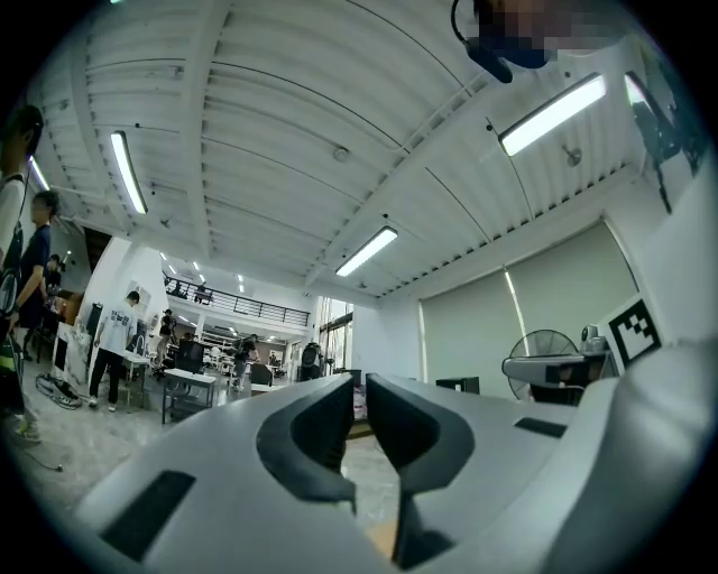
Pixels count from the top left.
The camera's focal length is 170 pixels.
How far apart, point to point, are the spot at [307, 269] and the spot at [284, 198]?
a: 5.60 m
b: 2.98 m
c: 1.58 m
c
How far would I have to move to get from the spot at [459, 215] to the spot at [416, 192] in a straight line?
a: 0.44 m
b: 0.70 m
b
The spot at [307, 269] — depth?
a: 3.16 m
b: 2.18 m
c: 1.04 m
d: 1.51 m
a
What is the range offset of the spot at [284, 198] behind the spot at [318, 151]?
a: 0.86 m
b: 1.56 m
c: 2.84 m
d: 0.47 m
d
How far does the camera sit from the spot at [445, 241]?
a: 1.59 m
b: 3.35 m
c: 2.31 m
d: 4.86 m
c
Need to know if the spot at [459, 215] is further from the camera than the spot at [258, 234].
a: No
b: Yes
a
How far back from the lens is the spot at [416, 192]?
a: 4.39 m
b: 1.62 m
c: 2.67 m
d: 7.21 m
b
